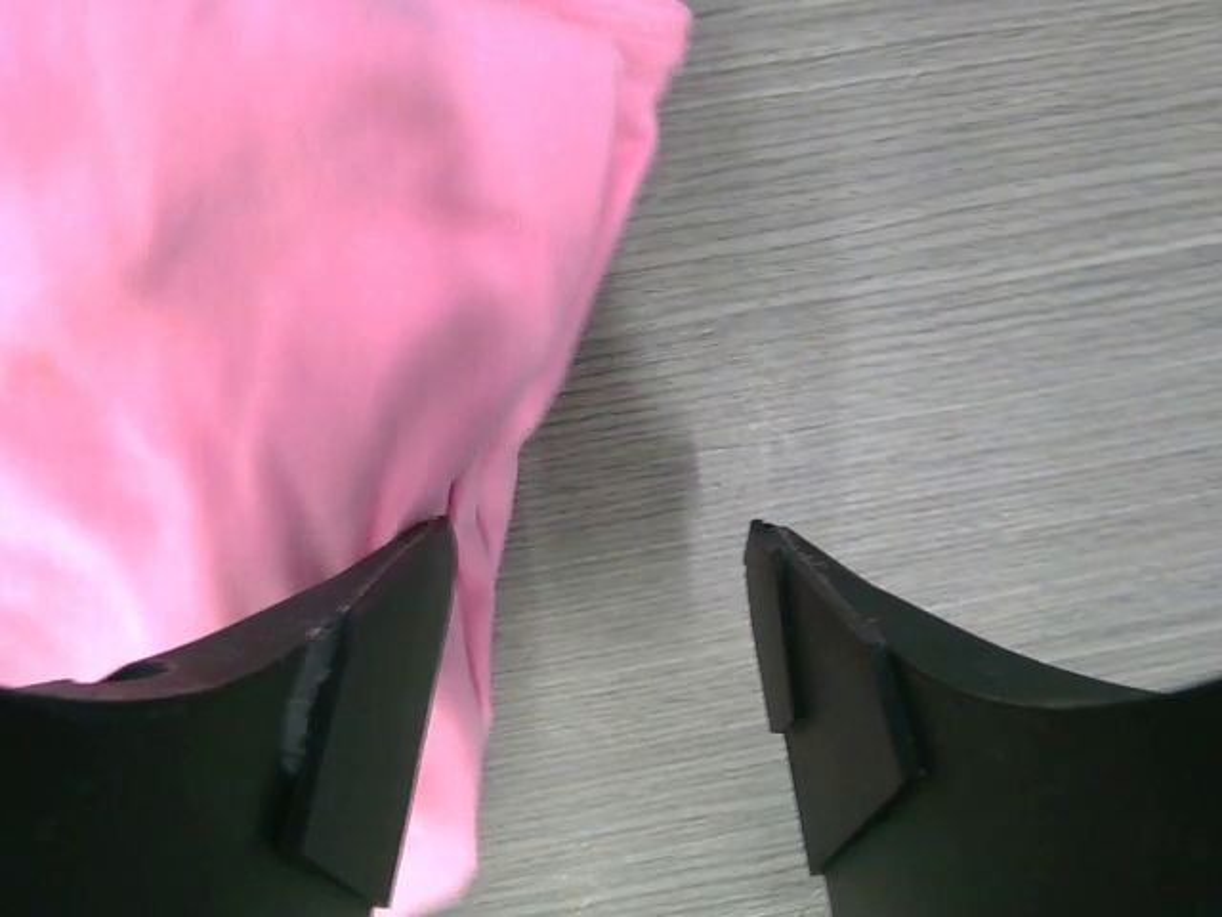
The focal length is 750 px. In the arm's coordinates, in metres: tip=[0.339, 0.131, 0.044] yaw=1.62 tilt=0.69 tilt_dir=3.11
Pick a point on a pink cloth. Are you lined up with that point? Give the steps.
Pink cloth: at (308, 230)
Where the gripper would land if lowered vertically: (593, 508)
Error right in the picture: about -0.053 m
Error up in the picture: about 0.060 m
Picture right, in the arm's axes = (cos(yaw), sin(yaw)) = (cos(1.62), sin(1.62)) = (-0.049, 0.999)
Picture up, in the arm's axes = (-sin(yaw), cos(yaw)) = (-0.999, -0.049)
Move = error right * picture right + error up * picture up = -0.053 * (-0.049, 0.999) + 0.060 * (-0.999, -0.049) = (-0.057, -0.056) m
New position = tip + move = (0.339, 0.131) + (-0.057, -0.056) = (0.282, 0.075) m
Distance to move = sqrt((-0.057)^2 + (-0.056)^2) = 0.080 m
Lined up (within 0.02 m)? 0.080 >= 0.02, so no
